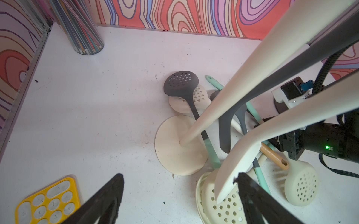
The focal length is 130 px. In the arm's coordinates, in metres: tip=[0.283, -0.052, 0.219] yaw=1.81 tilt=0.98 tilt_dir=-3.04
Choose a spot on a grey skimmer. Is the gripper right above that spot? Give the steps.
Grey skimmer: at (181, 83)
Where the gripper would land: (161, 182)
Offset right in the image ~ 0.034 m
Offset up in the image ~ 0.219 m
Image right, in the arm's axes = (cos(yaw), sin(yaw)) = (cos(1.81), sin(1.81)) = (-0.237, 0.972)
Image up, in the arm's axes = (-sin(yaw), cos(yaw)) = (-0.972, -0.237)
Move = offset right * image right + offset up * image up = 0.034 * (-0.237, 0.972) + 0.219 * (-0.972, -0.237) = (-0.221, -0.019) m
Goal = tip + move = (0.283, -0.052) + (-0.221, -0.019) = (0.062, -0.071) m
Distance to move = sqrt((-0.221)**2 + (-0.019)**2) = 0.222 m
Lined up (within 0.02 m)? 0.222 >= 0.02, so no
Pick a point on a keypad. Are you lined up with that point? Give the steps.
Keypad: at (49, 200)
Where the gripper would land: (161, 182)
Offset right in the image ~ -0.195 m
Offset up in the image ~ -0.027 m
Image right, in the arm's axes = (cos(yaw), sin(yaw)) = (cos(1.81), sin(1.81)) = (-0.237, 0.972)
Image up, in the arm's axes = (-sin(yaw), cos(yaw)) = (-0.972, -0.237)
Move = offset right * image right + offset up * image up = -0.195 * (-0.237, 0.972) + (-0.027) * (-0.972, -0.237) = (0.072, -0.183) m
Goal = tip + move = (0.283, -0.052) + (0.072, -0.183) = (0.355, -0.235) m
Distance to move = sqrt(0.072**2 + (-0.183)**2) = 0.197 m
Lined up (within 0.02 m)? 0.197 >= 0.02, so no
